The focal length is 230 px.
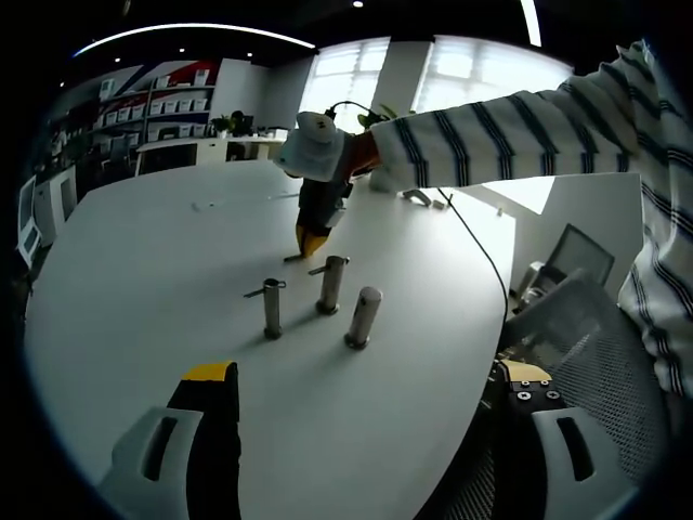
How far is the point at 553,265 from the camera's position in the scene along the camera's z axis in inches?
40.33

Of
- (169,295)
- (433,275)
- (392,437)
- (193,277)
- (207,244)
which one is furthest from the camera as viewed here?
(433,275)

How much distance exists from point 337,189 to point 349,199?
421 millimetres

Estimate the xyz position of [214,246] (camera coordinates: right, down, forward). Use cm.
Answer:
(-23.1, -3.0, 30.5)

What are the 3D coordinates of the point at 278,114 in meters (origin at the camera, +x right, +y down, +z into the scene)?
(-1.780, -3.215, 3.874)

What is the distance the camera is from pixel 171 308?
0.188 metres

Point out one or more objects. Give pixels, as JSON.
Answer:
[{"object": "striped sleeve", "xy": [520, 130]}, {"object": "cable", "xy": [467, 226]}, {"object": "office chair", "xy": [563, 272]}]

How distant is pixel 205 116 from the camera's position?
3208 mm

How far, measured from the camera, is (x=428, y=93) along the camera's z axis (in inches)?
82.49

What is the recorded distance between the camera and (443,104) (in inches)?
80.58

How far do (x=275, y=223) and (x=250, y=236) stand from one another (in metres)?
0.073

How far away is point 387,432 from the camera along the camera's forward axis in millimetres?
151

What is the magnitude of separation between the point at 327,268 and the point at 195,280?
179mm

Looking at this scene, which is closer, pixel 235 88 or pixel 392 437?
pixel 392 437

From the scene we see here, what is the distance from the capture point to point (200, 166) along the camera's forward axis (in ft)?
2.407

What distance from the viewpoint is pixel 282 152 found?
213 mm

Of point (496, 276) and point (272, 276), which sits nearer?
point (272, 276)

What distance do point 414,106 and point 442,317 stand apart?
2811 millimetres
